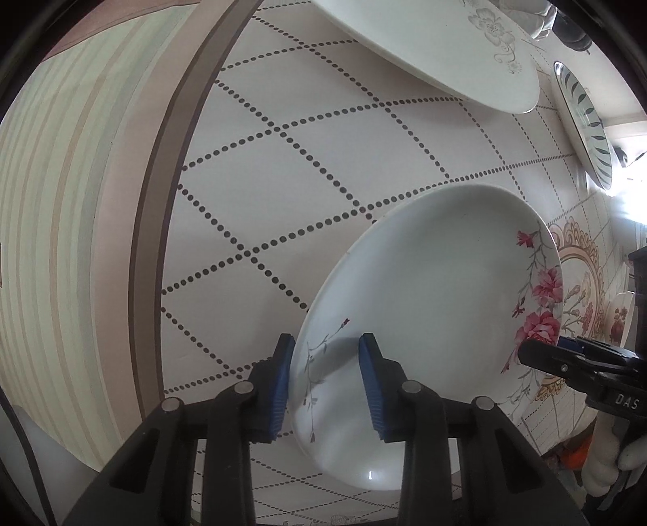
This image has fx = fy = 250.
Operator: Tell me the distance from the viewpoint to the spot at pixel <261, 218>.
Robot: 0.106 m
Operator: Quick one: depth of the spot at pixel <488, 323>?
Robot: 0.134 m
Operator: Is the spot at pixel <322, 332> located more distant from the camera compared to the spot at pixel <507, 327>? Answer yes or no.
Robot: no
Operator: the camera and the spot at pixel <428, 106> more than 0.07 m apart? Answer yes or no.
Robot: yes
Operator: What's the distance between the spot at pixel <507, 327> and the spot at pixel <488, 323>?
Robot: 0.021 m
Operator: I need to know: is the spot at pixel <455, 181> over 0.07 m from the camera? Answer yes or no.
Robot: yes
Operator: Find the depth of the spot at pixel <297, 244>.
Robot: 0.110 m
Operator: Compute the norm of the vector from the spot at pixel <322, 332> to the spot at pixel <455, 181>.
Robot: 0.108 m
